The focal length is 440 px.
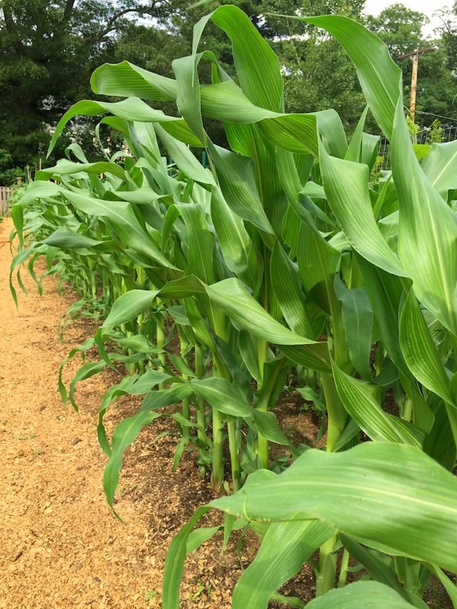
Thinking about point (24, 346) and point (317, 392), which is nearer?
point (317, 392)

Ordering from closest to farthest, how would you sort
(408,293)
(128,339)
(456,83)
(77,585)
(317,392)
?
1. (408,293)
2. (77,585)
3. (128,339)
4. (317,392)
5. (456,83)

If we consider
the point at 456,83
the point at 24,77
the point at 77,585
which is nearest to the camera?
the point at 77,585

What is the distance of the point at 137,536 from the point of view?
106 cm

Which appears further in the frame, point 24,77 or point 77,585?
point 24,77

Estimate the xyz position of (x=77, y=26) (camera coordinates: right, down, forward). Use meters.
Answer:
(-5.10, -9.35, 15.01)

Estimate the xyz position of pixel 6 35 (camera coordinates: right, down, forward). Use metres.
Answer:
(-6.61, -8.01, 13.24)

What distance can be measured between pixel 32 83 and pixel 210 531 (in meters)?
16.6

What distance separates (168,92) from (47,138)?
52.1 feet

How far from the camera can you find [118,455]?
2.62ft

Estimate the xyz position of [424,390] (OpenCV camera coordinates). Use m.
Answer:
(0.30, 0.13, 0.69)

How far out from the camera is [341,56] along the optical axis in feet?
48.6

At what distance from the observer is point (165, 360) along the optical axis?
201cm

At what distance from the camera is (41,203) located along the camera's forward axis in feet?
9.96

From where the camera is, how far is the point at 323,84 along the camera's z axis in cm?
1542

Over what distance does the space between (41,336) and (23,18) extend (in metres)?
15.4

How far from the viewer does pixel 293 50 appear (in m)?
16.5

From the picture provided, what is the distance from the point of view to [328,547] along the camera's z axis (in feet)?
2.30

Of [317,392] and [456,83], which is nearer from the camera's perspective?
[317,392]

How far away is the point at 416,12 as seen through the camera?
30187 millimetres

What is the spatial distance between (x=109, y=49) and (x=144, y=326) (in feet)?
55.5

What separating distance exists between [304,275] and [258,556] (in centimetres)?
39

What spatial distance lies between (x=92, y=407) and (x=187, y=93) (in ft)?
4.75
